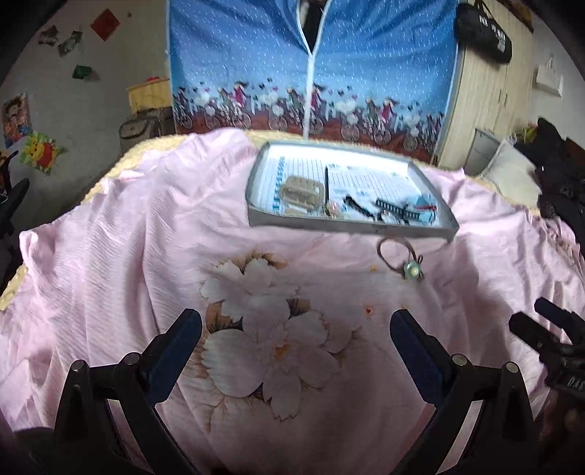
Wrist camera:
<question>What depth would a depth sensor at the camera report for the pale green flower charm at <411, 269> (inches)?</question>
<answer>10.1in.</answer>
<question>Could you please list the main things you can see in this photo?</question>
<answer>There is a pink floral cloth on a bed, a tray of small accessories, a hair tie with a charm, patterned curtains, a hanging bag and black gripper fingers.</answer>
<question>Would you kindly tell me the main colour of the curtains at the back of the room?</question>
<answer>The curtains are mainly blue.</answer>
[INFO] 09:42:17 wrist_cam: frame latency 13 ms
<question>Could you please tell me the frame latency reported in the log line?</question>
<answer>13 ms</answer>
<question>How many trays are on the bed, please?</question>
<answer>One tray</answer>
